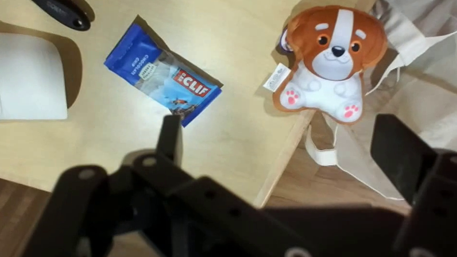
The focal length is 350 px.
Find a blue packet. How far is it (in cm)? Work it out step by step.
Pixel: (143, 62)
Opposite edges: (119, 42), (205, 108)
Size in pixels = √((205 - 119)² + (108 - 42)²) = 108 px
Physical size ≈ 13.5 cm
Distance from the camera = focal length · physical size / size in pixels = 350 · 13.5 / 108 = 43.8 cm
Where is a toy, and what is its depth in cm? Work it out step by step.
Pixel: (334, 36)
Opposite edges: (319, 109), (341, 7)
Size in pixels = √((341 - 319)² + (109 - 7)²) = 104 px
Physical size ≈ 11.5 cm
Distance from the camera = focal length · physical size / size in pixels = 350 · 11.5 / 104 = 38.7 cm
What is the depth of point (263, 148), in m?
0.503
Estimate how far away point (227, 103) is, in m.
0.474
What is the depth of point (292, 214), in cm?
9.4
